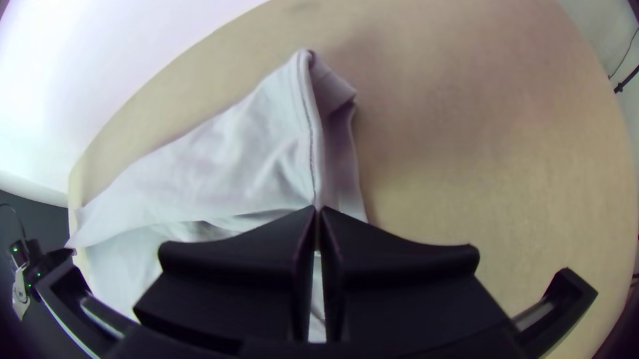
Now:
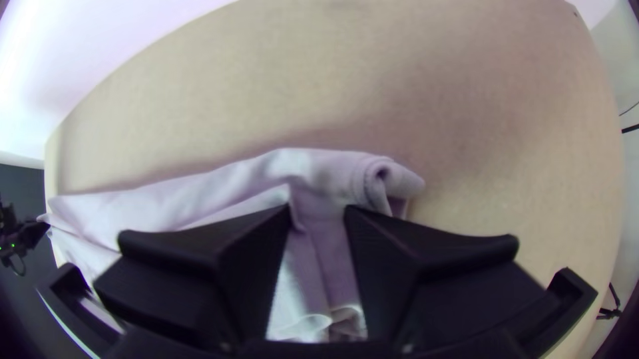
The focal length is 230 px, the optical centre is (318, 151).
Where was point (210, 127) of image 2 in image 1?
[213, 107]
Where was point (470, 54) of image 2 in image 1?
[393, 15]
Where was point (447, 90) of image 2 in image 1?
[375, 41]
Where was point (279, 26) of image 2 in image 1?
[257, 34]
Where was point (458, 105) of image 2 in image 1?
[386, 48]
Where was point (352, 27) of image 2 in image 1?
[304, 22]
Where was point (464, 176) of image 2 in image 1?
[401, 94]
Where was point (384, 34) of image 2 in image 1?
[326, 21]
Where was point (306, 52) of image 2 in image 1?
[275, 45]
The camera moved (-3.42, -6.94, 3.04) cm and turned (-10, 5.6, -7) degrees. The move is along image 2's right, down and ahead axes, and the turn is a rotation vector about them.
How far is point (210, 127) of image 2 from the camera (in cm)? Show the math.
In image 1: (213, 107)
Lens distortion: too large to triangulate
Depth by eye ≈ 14.1 cm
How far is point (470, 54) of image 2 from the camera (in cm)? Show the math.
In image 1: (393, 15)
Lens distortion: too large to triangulate
Depth by eye ≈ 11.2 cm
